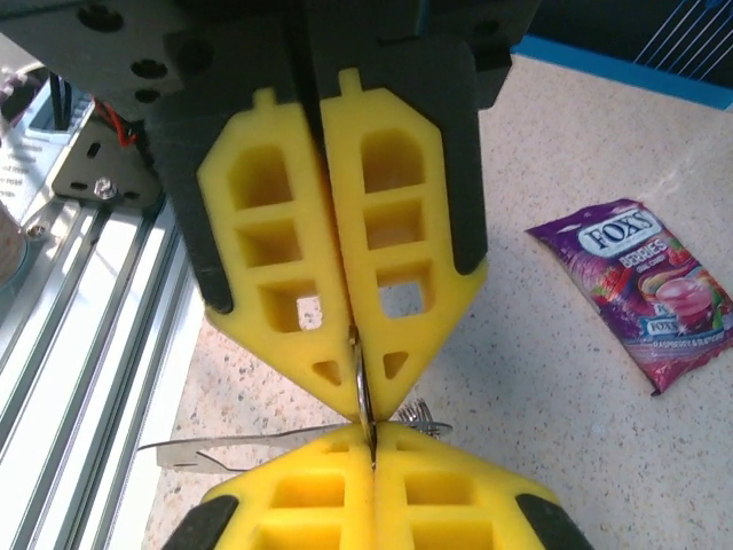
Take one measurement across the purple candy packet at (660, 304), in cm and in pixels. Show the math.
True size ≈ 16.3 cm
Opposite edges: (585, 209), (706, 362)
Apparent size = √((706 - 585)² + (362 - 209)²) = 195 px
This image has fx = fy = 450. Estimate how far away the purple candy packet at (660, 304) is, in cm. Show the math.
Distance = focal length · true size / apparent size = 450 · 16.3 / 195 = 37.6 cm
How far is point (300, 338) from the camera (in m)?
0.083
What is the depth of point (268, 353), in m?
0.084
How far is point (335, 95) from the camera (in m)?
0.074
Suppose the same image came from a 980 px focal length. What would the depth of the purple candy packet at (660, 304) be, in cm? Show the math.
Distance = focal length · true size / apparent size = 980 · 16.3 / 195 = 81.9 cm
